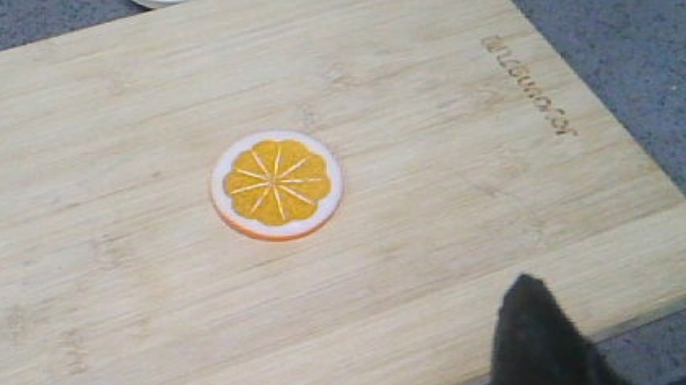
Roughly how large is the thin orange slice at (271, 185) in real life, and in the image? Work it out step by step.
Actual size ≈ 5.6 cm
Edge pixels: (212, 185), (342, 185)
Size in pixels = 342 - 212 = 130 px
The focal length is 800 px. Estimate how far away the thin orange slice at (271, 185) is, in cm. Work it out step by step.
Distance from the camera = focal length × actual size / size in pixels = 800 × 5.6 / 130 = 34.5 cm
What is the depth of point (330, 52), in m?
0.399
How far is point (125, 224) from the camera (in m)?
0.339
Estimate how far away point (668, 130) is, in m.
0.366
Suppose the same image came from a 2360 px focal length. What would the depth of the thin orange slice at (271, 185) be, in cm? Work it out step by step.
Distance from the camera = focal length × actual size / size in pixels = 2360 × 5.6 / 130 = 101.7 cm
